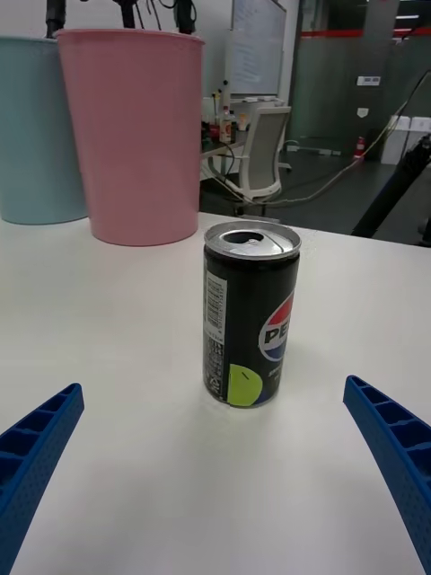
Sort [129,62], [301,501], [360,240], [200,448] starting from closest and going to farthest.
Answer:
[301,501] → [200,448] → [129,62] → [360,240]

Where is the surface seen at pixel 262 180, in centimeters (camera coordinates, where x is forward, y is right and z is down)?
(250.6, 35.7, -78.5)

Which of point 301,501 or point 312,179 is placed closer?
point 301,501

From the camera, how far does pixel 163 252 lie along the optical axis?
1.395 feet

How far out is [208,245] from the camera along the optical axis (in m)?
0.18

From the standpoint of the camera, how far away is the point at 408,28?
5279mm

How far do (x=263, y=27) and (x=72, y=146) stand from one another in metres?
4.07

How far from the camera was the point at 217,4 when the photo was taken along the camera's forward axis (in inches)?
128.02

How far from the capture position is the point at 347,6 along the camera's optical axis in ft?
18.37

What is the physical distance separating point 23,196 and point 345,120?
6.93 meters

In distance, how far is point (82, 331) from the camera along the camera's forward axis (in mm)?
285

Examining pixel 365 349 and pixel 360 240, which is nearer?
pixel 365 349

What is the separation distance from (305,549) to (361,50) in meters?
7.23

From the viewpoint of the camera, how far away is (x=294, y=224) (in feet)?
10.26

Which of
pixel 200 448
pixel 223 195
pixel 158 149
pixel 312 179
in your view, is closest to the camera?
pixel 200 448

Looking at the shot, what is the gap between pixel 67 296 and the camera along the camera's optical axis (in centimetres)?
33.1

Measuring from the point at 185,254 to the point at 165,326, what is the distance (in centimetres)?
14.5

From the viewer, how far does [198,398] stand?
0.740ft

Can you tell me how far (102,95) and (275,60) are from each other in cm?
466.7

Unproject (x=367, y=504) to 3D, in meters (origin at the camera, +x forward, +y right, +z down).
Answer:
(0.168, 0.075, 0.104)

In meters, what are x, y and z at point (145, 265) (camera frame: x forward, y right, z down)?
(0.392, -0.074, -0.028)

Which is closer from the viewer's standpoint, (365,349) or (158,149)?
(365,349)

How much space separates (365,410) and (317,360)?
0.438ft
